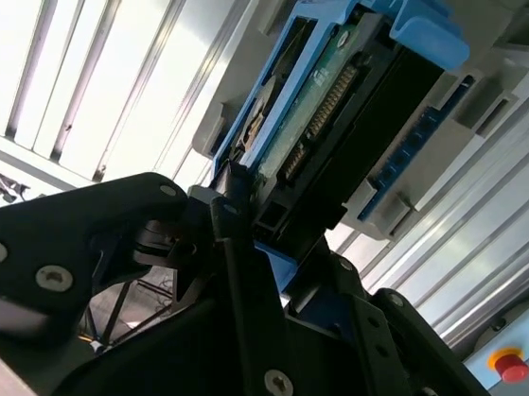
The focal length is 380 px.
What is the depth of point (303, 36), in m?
0.165
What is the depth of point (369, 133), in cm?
10.4
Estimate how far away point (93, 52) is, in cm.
29.0
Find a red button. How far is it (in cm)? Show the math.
Pixel: (511, 368)
Edges: (502, 378), (520, 359)
Size in the image = √((520 − 502)² + (378 − 359)²) = 26 px
Physical size ≈ 2.7 cm
Depth = focal length × physical size / size in the image = 380 × 2.7 / 26 = 39.5 cm
